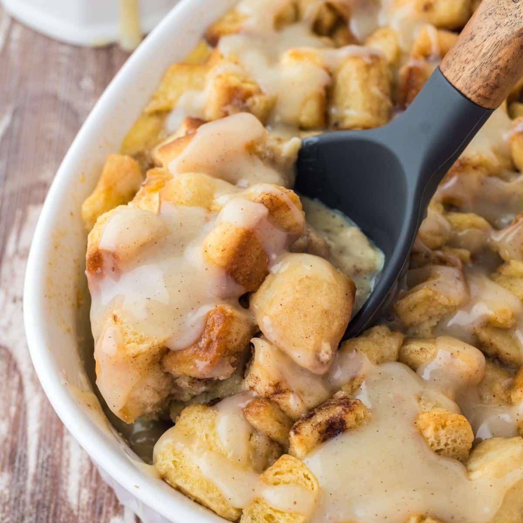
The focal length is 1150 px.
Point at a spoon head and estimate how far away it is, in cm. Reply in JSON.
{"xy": [363, 201], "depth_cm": 37.3}
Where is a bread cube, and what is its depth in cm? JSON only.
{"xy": [304, 308], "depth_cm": 33.0}
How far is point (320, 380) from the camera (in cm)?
33.4
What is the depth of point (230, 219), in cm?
33.6
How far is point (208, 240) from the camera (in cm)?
33.6
